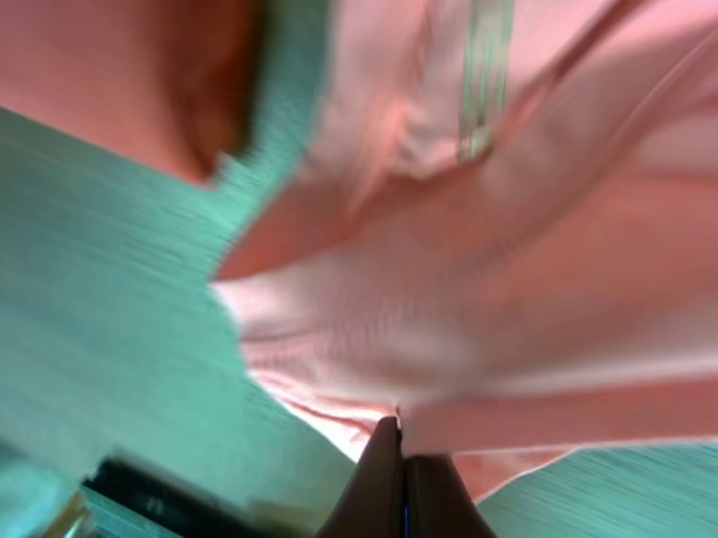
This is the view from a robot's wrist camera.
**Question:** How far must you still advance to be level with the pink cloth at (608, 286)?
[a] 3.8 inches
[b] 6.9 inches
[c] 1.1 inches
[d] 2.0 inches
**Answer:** [c]

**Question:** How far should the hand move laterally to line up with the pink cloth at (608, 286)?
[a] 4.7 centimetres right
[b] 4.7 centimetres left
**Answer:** [a]

